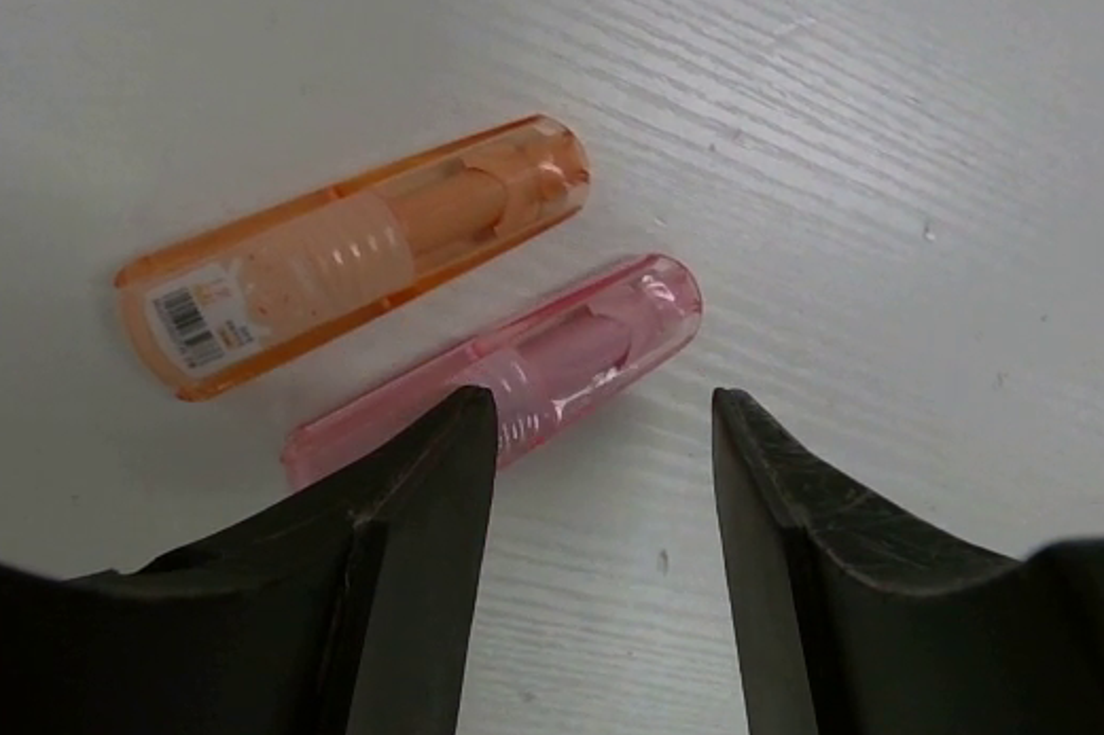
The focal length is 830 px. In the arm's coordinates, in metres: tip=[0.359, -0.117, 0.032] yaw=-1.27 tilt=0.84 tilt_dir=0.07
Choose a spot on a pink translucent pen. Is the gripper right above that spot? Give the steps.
Pink translucent pen: at (552, 363)
Where the gripper would land: (587, 390)
Offset right in the image ≈ -0.007 m
Offset up in the image ≈ 0.005 m
Image right, in the arm's axes = (cos(yaw), sin(yaw)) = (cos(-1.27), sin(-1.27)) = (0.296, -0.955)
Image up, in the arm's axes = (-sin(yaw), cos(yaw)) = (0.955, 0.296)
Move = offset right × image right + offset up × image up = -0.007 × (0.296, -0.955) + 0.005 × (0.955, 0.296) = (0.003, 0.008) m
New position = tip + move = (0.359, -0.117) + (0.003, 0.008) = (0.362, -0.109) m
Length of the move = √(0.003² + 0.008²) = 0.009 m
Lined up (within 0.02 m)? 0.009 < 0.02, so yes
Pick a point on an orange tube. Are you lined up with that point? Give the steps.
Orange tube: at (232, 301)
Where the gripper would land: (587, 390)
Offset right in the image ≈ -0.062 m
Offset up in the image ≈ 0.018 m
Image right, in the arm's axes = (cos(yaw), sin(yaw)) = (cos(-1.27), sin(-1.27)) = (0.296, -0.955)
Image up, in the arm's axes = (-sin(yaw), cos(yaw)) = (0.955, 0.296)
Move = offset right × image right + offset up × image up = -0.062 × (0.296, -0.955) + 0.018 × (0.955, 0.296) = (-0.001, 0.065) m
New position = tip + move = (0.359, -0.117) + (-0.001, 0.065) = (0.358, -0.052) m
Length of the move = √((-0.001)² + 0.065²) = 0.065 m
Lined up (within 0.02 m)? 0.065 ≥ 0.02, so no
